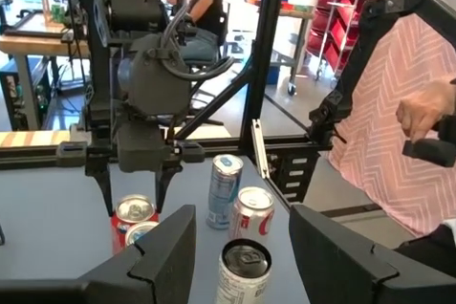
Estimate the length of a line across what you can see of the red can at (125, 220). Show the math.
True size ≈ 6.7 cm
Endpoints: (112, 232), (150, 201)
Size in the image = sqrt((150 - 112)^2 + (232 - 201)^2) = 49 px
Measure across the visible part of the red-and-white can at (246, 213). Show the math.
True size ≈ 6.1 cm
Endpoints: (232, 211), (271, 218)
Size in the image = sqrt((271 - 232)^2 + (218 - 211)^2) = 40 px
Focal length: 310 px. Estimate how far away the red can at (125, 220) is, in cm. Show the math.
Distance from the camera = focal length * true size / size in the image = 310 * 6.7 / 49 = 42.4 cm
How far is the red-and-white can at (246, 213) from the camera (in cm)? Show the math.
Distance from the camera = focal length * true size / size in the image = 310 * 6.1 / 40 = 47.3 cm
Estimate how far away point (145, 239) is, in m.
0.077
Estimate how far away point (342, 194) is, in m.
2.294
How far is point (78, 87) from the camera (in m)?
2.983
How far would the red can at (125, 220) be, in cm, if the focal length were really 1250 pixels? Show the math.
Distance from the camera = focal length * true size / size in the image = 1250 * 6.7 / 49 = 170.9 cm
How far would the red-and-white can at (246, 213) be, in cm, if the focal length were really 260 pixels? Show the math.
Distance from the camera = focal length * true size / size in the image = 260 * 6.1 / 40 = 39.6 cm
